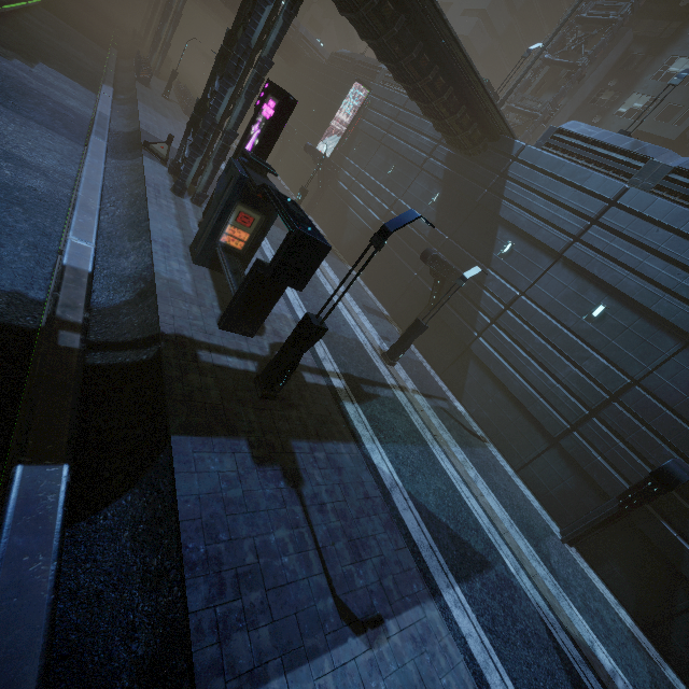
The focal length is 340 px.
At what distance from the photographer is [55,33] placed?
29.4m

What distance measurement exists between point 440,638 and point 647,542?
10.4 metres

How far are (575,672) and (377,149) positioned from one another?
30807 mm

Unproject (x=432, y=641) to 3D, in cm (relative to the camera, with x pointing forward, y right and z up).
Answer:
(651, 166, -560)

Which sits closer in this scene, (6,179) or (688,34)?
(6,179)

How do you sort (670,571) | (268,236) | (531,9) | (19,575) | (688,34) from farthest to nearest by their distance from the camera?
(531,9), (688,34), (268,236), (670,571), (19,575)

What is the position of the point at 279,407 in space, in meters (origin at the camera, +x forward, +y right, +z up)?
(8.88, -1.68, -1.62)

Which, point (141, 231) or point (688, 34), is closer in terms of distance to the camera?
point (141, 231)

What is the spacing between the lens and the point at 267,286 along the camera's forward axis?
9492 mm

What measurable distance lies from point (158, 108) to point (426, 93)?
22.0 metres

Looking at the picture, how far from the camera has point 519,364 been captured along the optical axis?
53.3ft

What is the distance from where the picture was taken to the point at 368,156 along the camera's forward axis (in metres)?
28.4

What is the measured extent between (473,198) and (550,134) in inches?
183

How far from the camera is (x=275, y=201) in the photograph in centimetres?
920

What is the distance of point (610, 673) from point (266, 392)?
11.7 metres

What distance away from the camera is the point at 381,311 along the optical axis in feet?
72.9

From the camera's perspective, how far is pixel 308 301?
51.3ft

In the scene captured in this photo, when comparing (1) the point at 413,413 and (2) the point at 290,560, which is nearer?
(2) the point at 290,560

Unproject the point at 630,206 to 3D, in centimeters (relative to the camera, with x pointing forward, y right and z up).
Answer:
(1450, 1203, 582)

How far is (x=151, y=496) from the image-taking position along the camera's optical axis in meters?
5.80

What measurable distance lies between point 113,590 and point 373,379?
32.9 ft

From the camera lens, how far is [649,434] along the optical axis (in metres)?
12.5

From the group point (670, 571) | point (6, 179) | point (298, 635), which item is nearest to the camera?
point (298, 635)
